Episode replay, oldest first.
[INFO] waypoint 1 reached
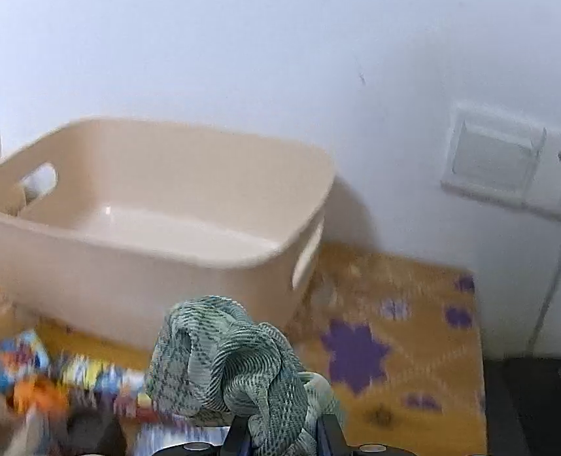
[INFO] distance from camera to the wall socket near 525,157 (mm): 456
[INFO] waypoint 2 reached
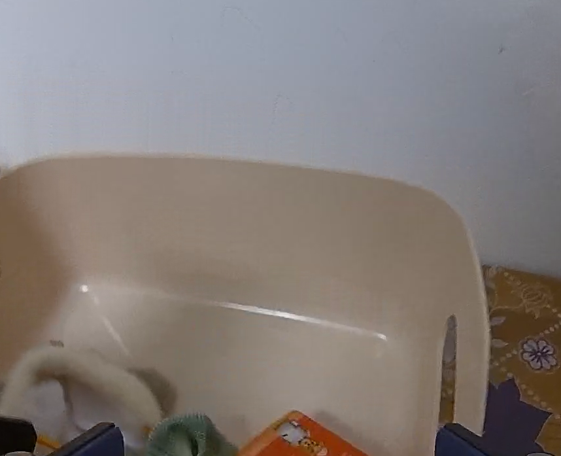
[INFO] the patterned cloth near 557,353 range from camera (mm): 295
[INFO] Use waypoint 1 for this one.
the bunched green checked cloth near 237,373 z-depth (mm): 121
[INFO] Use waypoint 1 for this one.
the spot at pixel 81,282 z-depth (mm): 347
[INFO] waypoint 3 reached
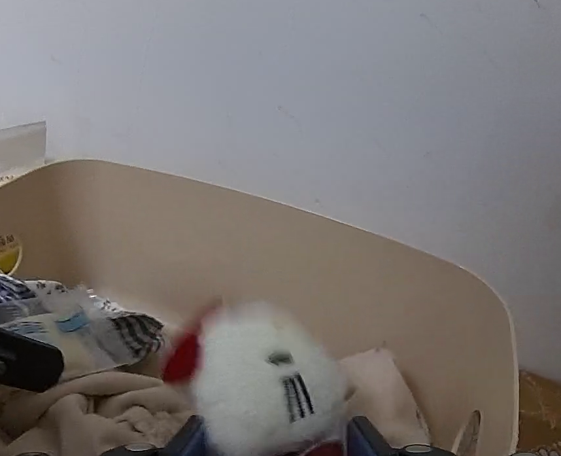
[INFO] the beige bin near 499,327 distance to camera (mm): 218
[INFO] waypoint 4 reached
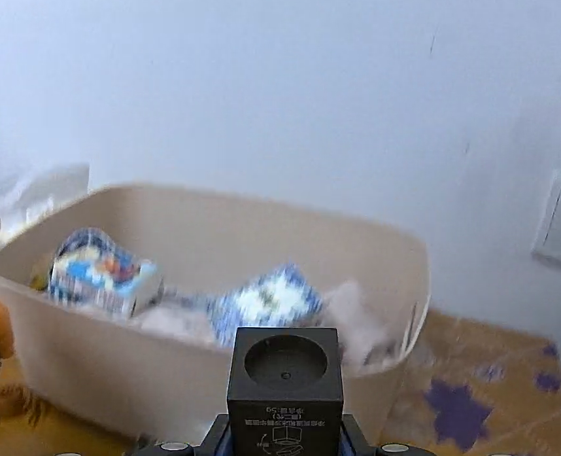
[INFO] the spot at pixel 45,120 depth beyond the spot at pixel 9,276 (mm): 263
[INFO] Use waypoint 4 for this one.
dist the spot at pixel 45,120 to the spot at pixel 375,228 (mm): 465
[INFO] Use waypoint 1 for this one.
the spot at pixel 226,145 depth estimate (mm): 486
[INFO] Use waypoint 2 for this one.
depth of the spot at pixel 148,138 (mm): 441
